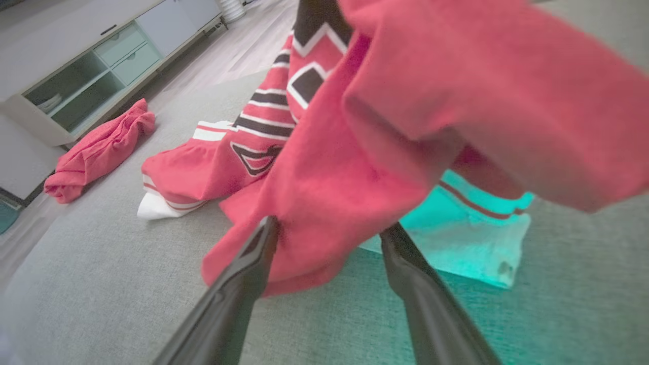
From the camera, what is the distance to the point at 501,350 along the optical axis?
0.320ft

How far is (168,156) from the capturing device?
21.2 centimetres

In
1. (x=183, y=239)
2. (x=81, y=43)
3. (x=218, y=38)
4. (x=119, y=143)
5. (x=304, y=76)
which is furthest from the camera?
(x=218, y=38)

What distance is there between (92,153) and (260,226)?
0.398m

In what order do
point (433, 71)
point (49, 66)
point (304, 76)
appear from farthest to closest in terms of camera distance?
point (49, 66) → point (304, 76) → point (433, 71)

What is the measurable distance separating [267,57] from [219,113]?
1.567m

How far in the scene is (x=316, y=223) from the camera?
0.093 meters

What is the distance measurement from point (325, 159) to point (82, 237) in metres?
0.354

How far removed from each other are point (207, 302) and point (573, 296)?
0.453ft

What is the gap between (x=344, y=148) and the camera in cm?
8.2

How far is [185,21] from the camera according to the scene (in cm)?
220.7

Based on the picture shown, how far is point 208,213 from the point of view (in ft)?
0.692

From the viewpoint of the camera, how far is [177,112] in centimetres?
41.5

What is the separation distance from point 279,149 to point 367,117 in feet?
0.267

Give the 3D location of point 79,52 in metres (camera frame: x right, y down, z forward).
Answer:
(-1.630, -0.999, 1.558)

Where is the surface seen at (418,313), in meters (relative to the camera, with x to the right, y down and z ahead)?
(0.026, 0.031, 0.070)

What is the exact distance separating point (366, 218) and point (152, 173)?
0.210 m

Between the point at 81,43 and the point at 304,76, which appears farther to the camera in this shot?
the point at 81,43

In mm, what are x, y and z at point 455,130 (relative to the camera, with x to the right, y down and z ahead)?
(33, -18, 62)

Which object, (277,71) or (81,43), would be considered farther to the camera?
(81,43)

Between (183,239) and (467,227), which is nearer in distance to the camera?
(467,227)

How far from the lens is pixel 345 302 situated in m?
0.131

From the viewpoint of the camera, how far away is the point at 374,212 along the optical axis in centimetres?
7.8
